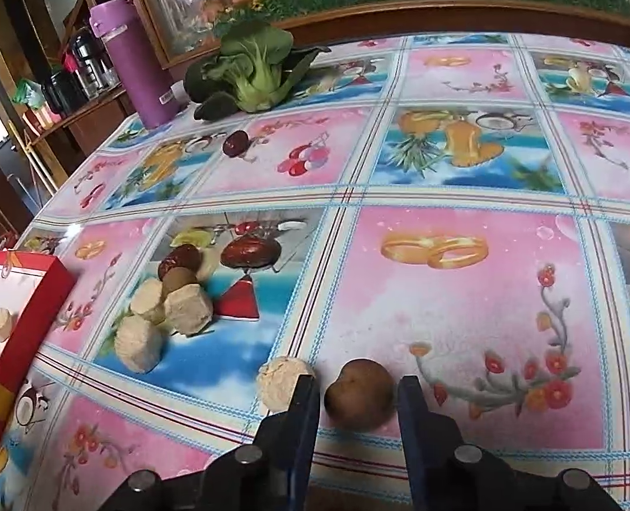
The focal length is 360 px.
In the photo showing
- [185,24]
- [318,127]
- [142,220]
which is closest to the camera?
[142,220]

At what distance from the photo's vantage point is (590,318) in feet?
0.402

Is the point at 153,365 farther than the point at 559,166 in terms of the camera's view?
No

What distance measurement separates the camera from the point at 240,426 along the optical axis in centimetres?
13.7

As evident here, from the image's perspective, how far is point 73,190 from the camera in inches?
16.24

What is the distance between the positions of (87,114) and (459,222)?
5.570 ft

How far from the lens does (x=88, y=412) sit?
6.40 inches

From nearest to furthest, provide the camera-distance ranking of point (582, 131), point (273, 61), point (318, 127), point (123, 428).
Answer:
point (123, 428) < point (582, 131) < point (318, 127) < point (273, 61)

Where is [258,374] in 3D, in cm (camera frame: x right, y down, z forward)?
(-2.3, 4.7, 13.8)

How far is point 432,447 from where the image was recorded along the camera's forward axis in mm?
75

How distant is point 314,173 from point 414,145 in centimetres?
7.4

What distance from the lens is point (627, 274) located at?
0.129 m

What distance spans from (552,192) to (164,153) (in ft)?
1.246

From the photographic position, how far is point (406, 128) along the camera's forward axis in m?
0.266

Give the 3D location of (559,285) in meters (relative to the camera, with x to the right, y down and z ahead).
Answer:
(0.112, 0.011, 0.139)

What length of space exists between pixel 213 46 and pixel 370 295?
4.431 feet

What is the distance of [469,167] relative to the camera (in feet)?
0.702

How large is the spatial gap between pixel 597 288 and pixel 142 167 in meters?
0.429

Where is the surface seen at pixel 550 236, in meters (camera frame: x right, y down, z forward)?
(0.121, -0.013, 0.159)

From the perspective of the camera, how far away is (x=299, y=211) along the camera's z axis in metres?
0.223

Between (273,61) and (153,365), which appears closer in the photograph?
(153,365)

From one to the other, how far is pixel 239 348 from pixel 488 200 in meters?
0.156

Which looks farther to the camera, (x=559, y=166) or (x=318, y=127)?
(x=318, y=127)
